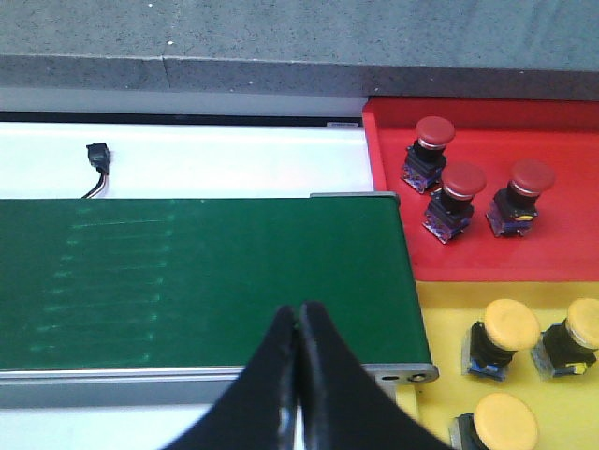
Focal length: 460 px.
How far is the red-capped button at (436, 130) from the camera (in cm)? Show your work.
Real size ≈ 3.5 cm
Opposite edges: (416, 130), (454, 130)
Apparent size = 454 − 416 = 38 px
Depth = focal length × real size / apparent size = 460 × 3.5 / 38 = 42.4 cm
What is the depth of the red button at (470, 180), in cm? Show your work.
Real size ≈ 3.7 cm
Opposite edges: (442, 180), (486, 180)
Apparent size = 486 − 442 = 44 px
Depth = focal length × real size / apparent size = 460 × 3.7 / 44 = 38.7 cm
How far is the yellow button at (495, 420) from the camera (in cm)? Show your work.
Real size ≈ 3.6 cm
Opposite edges: (474, 420), (535, 420)
Apparent size = 535 − 474 = 61 px
Depth = focal length × real size / apparent size = 460 × 3.6 / 61 = 27.1 cm
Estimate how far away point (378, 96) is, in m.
0.520
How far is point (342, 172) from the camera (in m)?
0.515
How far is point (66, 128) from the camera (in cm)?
54.8
